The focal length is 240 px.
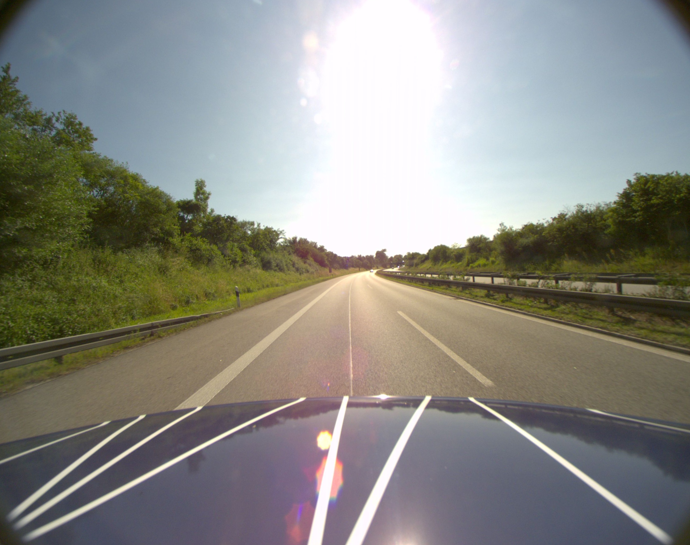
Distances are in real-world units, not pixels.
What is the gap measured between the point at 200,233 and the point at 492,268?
42321 mm

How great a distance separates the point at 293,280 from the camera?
1417 inches

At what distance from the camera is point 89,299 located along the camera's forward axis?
909 centimetres

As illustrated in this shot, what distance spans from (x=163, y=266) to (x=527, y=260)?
1643 inches

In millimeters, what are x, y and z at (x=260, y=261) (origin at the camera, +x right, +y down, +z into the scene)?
(-10768, -1353, 31270)

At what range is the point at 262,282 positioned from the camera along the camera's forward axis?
25463 mm

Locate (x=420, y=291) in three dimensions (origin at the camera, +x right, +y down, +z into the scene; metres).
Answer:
(5.68, 1.43, 18.25)

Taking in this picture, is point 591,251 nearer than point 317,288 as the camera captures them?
No

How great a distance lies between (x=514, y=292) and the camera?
8.86m

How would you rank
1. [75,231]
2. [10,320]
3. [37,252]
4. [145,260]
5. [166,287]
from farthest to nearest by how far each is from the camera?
[145,260] → [166,287] → [75,231] → [37,252] → [10,320]

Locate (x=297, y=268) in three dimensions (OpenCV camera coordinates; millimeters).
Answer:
(-8694, -783, 44530)

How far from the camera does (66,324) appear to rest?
734 cm

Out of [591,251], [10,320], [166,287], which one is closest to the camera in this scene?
[10,320]

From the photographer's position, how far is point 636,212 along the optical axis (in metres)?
21.4

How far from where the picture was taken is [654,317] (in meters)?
4.82

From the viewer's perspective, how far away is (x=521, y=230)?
38.8 meters

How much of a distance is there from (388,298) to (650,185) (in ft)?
85.9

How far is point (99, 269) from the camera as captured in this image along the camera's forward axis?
11.6m

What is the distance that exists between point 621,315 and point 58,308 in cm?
1602

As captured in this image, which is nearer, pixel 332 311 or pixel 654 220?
pixel 332 311

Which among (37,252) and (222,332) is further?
(37,252)

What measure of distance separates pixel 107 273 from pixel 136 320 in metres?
3.71

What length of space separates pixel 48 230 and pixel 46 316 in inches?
165
